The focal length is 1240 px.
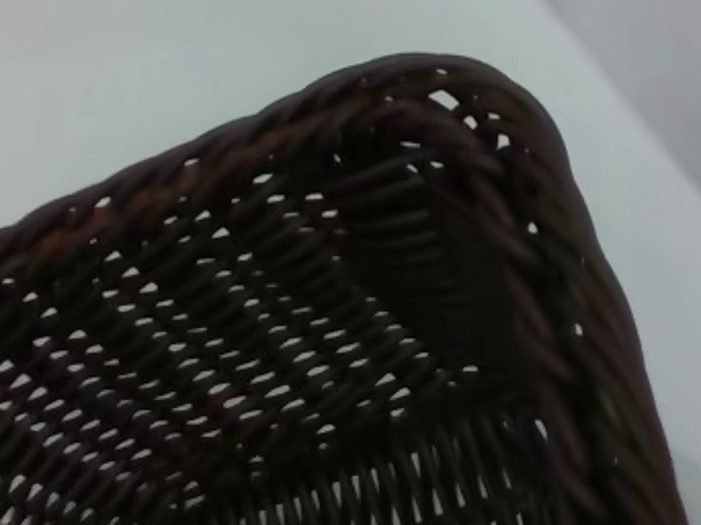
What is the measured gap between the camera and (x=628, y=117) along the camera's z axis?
46.7 cm

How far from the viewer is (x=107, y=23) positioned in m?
0.50

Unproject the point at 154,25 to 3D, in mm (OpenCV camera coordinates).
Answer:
(-79, -95, 500)

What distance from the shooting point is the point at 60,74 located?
488 mm

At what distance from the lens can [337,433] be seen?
0.40m

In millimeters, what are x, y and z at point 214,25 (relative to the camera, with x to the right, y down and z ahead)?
(-55, -96, 500)

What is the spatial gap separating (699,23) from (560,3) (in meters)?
0.10

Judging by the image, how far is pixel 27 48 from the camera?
496mm

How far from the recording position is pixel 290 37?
495 mm

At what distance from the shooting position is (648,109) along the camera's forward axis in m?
0.46

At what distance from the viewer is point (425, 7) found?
19.80 inches

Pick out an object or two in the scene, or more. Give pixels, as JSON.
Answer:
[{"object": "basket", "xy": [300, 478]}]
